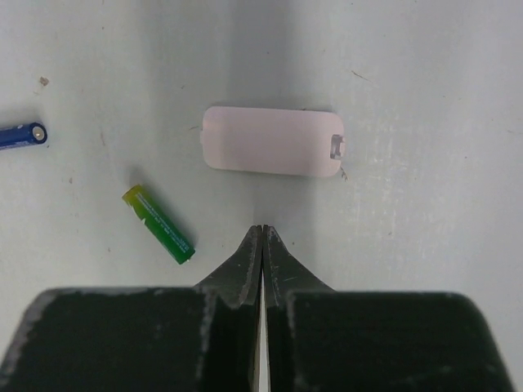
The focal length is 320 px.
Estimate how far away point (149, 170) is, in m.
0.15
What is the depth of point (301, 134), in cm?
13.9
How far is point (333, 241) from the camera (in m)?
0.15
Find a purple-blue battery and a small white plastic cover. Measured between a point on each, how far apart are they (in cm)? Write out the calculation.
Purple-blue battery: pixel (31, 134), depth: about 14.5 cm
Small white plastic cover: pixel (262, 140), depth: about 14.2 cm
Gap in the image plane: about 10.7 cm
Depth gap = 14.5 - 14.2 = 0.3 cm
Straight-line distance = sqrt(gap in the image plane^2 + depth gap^2) = sqrt(10.7^2 + 0.3^2) = 10.7 cm
